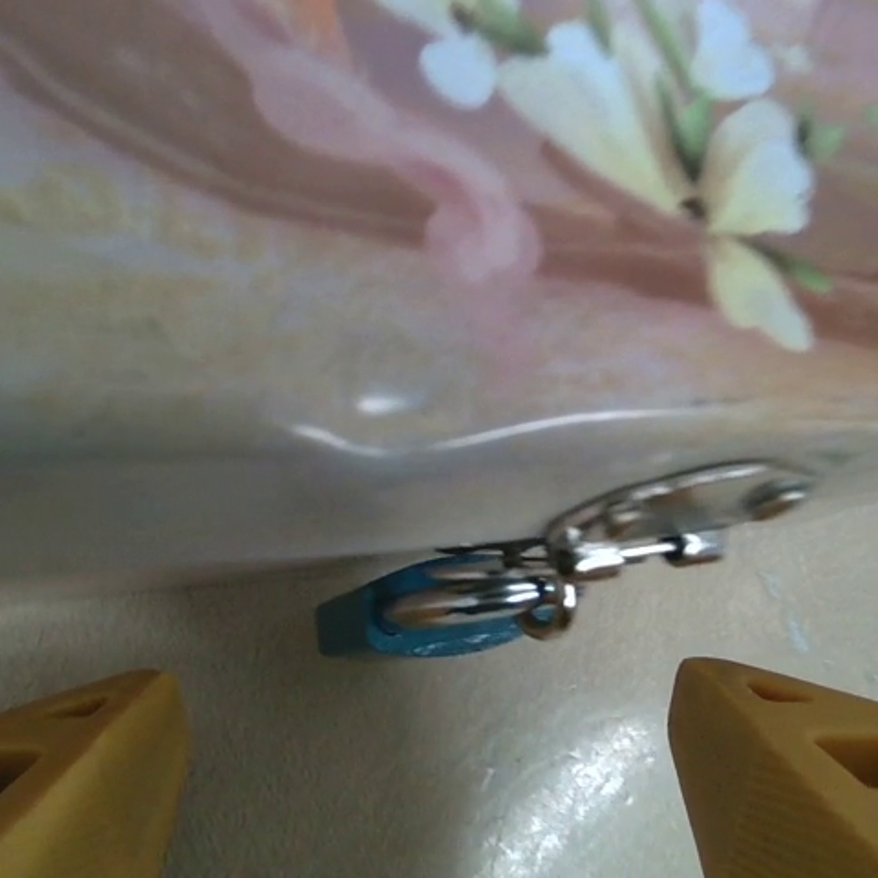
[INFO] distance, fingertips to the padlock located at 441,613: 1.5 cm
